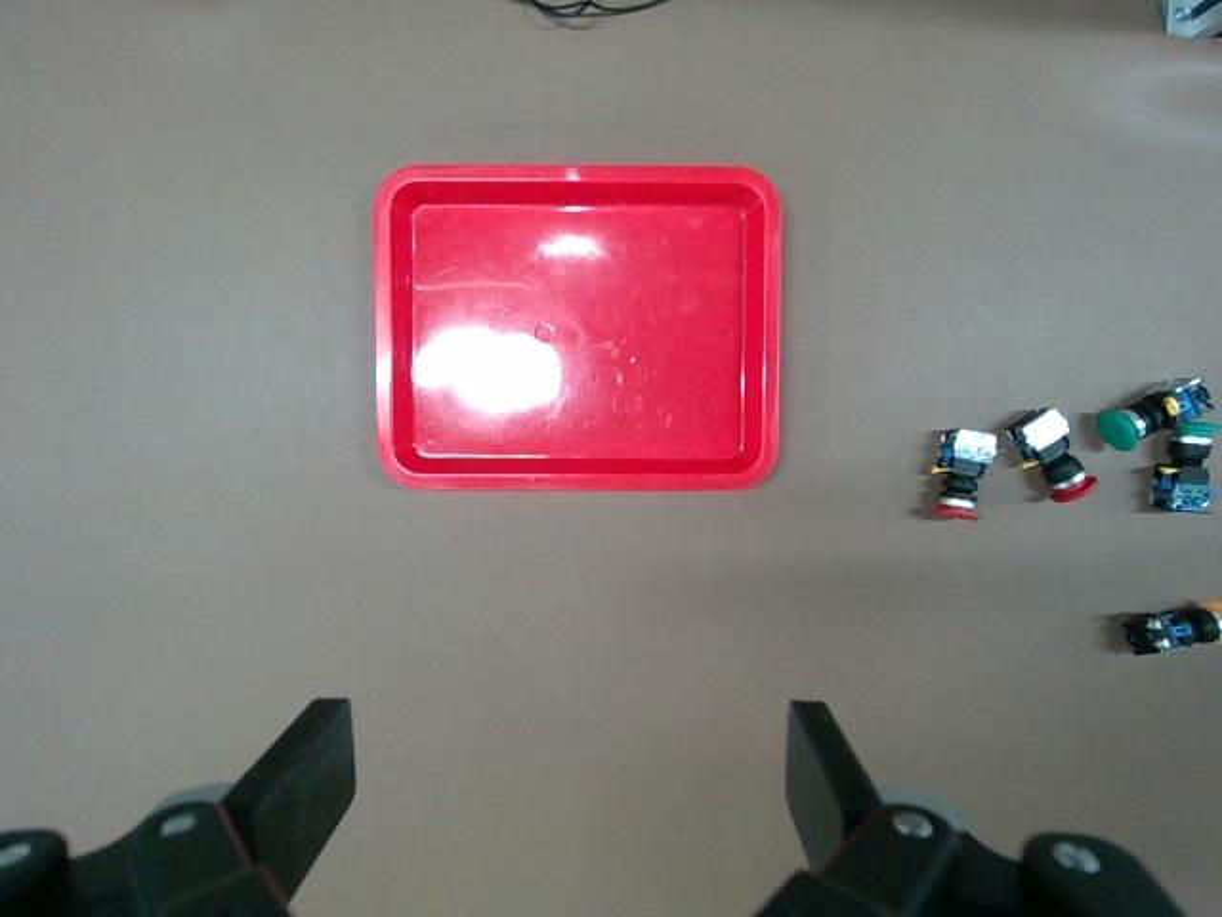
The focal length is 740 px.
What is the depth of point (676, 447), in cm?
64.3
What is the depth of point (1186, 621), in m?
0.637
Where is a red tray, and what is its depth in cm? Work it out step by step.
Pixel: (579, 316)
Endpoints: (377, 327), (778, 327)
Size in pixels = 778 − 377 = 401 px
Physical size ≈ 33.1 cm
Distance from the camera = focal length × physical size ÷ size in pixels = 740 × 33.1 ÷ 401 = 61.1 cm
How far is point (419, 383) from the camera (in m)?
0.637
